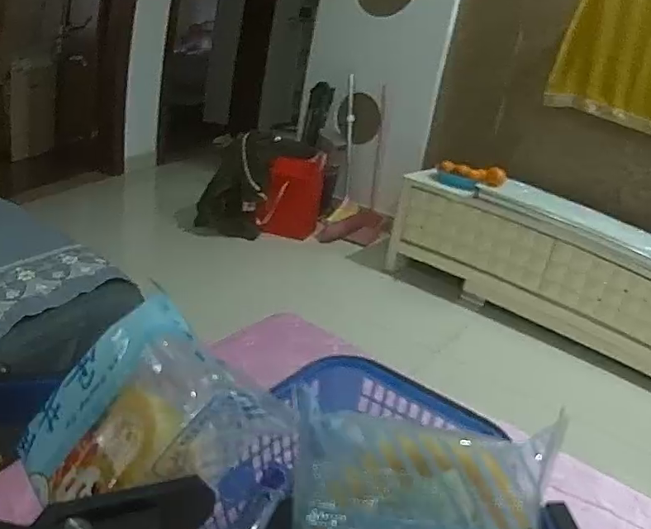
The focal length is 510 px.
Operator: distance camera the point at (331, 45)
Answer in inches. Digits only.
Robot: 86.1
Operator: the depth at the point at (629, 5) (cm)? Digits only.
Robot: 137.0
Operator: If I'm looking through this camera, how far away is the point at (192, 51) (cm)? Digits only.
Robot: 381.4
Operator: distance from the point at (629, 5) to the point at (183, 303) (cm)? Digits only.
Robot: 180.9
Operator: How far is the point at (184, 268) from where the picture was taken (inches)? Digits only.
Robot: 71.7
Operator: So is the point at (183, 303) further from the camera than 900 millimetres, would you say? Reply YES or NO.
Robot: YES
